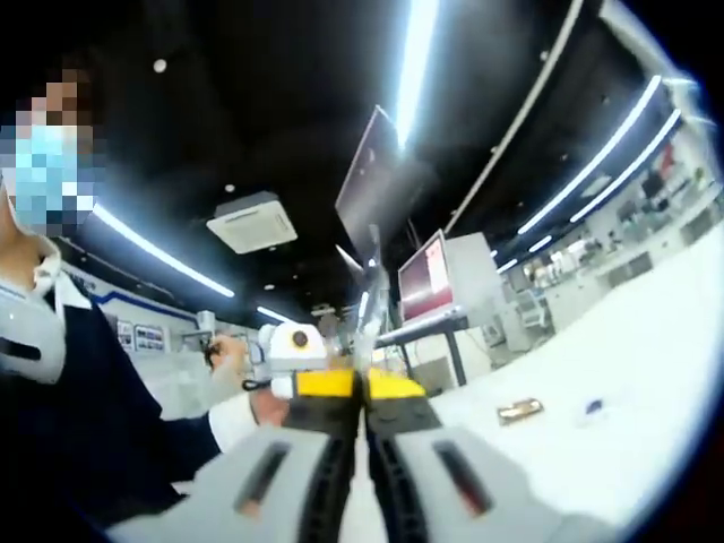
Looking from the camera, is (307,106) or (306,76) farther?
(307,106)

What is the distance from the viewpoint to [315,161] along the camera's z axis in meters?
2.18

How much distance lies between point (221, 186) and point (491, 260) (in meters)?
4.95

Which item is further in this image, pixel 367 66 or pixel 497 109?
pixel 497 109

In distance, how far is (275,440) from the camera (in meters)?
0.06

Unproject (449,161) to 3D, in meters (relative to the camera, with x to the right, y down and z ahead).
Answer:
(1.152, -1.386, 2.707)

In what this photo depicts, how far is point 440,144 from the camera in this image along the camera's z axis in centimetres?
241.2

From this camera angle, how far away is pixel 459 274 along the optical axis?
4534 mm

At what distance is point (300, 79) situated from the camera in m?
1.32

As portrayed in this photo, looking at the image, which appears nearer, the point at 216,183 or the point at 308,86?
the point at 308,86

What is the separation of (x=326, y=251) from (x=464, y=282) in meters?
2.76

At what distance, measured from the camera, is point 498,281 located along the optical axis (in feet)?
14.17

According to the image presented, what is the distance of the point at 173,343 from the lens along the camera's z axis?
13.913 ft

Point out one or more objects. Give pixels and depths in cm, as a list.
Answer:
- red monitor screen [425, 276]: 77.5 cm
- sachet [372, 194]: 86.5 cm

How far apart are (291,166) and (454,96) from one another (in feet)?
5.91

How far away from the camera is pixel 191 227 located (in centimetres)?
247.0

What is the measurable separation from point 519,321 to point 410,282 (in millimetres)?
2966

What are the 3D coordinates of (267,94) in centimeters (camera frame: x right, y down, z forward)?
(-71.4, -132.9, 135.3)
